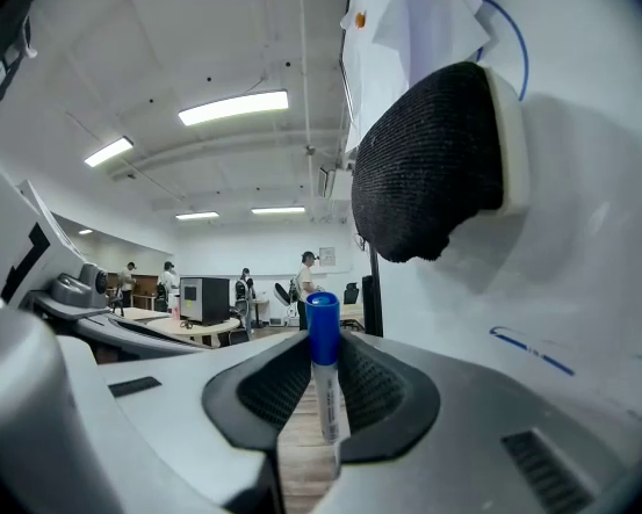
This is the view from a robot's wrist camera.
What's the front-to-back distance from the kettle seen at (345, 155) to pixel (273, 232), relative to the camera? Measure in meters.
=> no kettle in view
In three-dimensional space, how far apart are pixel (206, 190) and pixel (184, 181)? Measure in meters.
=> 0.56 meters
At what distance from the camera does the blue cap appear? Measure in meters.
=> 0.10 meters
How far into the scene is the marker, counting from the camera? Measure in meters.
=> 0.11 meters
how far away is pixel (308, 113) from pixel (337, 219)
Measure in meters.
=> 3.24 meters
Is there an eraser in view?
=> yes
